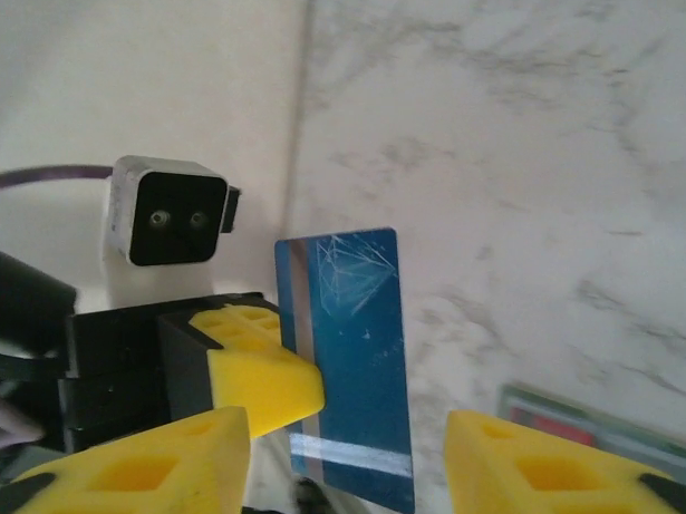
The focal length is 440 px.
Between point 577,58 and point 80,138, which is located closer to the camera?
point 577,58

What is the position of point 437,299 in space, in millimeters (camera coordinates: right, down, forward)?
(81, 36, 373)

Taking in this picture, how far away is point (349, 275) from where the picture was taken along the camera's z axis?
0.135 m

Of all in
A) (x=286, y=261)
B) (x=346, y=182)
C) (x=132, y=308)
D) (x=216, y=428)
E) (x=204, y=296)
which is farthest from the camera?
(x=346, y=182)

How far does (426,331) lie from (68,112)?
59.0cm

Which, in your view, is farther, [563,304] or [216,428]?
[563,304]

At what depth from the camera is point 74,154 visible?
632 millimetres

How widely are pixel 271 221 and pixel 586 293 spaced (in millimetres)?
584

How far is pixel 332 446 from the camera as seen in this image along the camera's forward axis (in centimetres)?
14.4

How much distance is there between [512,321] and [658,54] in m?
0.173

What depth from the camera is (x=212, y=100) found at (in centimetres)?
70.7

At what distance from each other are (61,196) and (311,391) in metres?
0.640

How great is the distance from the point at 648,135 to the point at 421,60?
0.812 feet

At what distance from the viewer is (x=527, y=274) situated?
29.1 centimetres

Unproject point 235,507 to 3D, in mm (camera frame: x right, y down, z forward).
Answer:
(-21, 49, 84)

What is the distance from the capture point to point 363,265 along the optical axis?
0.132 metres

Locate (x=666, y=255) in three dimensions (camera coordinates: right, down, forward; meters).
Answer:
(0.160, -0.001, 0.215)

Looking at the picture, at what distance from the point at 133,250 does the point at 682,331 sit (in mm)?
250

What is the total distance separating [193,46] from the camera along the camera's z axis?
68.7 centimetres

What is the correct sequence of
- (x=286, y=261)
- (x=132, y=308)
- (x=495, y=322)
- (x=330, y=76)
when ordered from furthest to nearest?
(x=330, y=76) → (x=495, y=322) → (x=132, y=308) → (x=286, y=261)

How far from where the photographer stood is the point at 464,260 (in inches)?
13.65

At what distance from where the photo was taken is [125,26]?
0.645 m

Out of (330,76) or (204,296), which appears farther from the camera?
(330,76)
